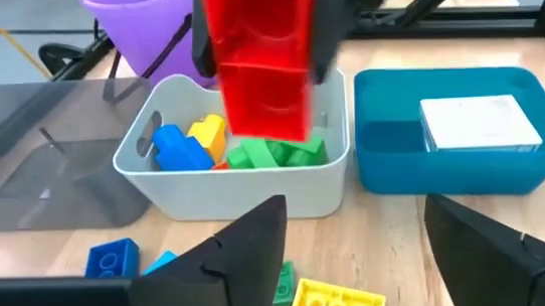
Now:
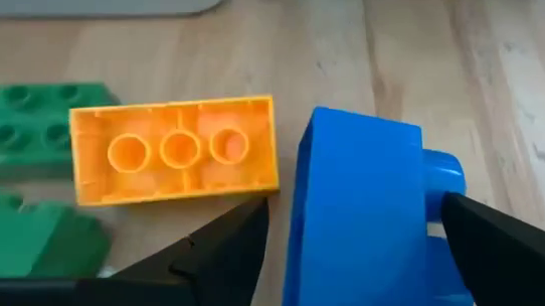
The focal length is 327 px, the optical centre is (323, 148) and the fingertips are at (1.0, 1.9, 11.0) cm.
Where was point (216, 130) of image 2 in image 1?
out of view
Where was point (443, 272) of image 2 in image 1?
out of view
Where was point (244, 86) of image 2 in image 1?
[351, 262]
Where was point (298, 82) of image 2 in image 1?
[380, 260]
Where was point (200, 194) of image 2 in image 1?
out of view
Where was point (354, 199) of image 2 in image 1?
out of view
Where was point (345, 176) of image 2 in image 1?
out of view
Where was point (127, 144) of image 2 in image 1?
[315, 302]
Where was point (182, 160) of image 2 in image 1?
out of view
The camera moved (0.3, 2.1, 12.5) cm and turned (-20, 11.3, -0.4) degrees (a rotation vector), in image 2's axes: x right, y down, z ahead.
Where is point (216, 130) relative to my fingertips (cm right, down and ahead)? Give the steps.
In image 1: out of view, so can't triangulate
Depth ≈ 10.4 cm
Right of the camera = (x − centre x) × depth ÷ focal length = (216 − 323) × 10.4 ÷ 327 = -3.4 cm
Down from the camera = (y − centre y) × depth ÷ focal length = (130 − 148) × 10.4 ÷ 327 = -0.6 cm
Offset = (right, down, depth) − fingertips = (-3.4, -0.6, 10.4) − (1.0, 1.9, 11.0) = (-4.4, -2.5, -0.6) cm
Between the fingers? no
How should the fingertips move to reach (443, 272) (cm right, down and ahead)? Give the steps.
In image 1: out of view, so can't triangulate
Depth ≈ 9.0 cm
Right of the camera = (x − centre x) × depth ÷ focal length = (443 − 323) × 9.0 ÷ 327 = 3.3 cm
Down from the camera = (y − centre y) × depth ÷ focal length = (272 − 148) × 9.0 ÷ 327 = 3.4 cm
Offset = (right, down, depth) − fingertips = (3.3, 3.4, 9.0) − (1.0, 1.9, 11.0) = (2.3, 1.5, -2.0) cm
Between the fingers? maybe
